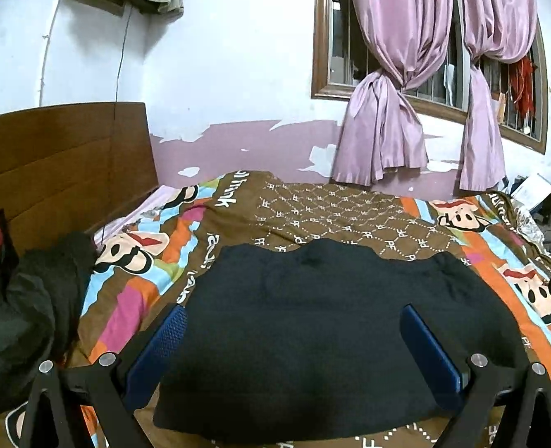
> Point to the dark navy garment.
(310,333)
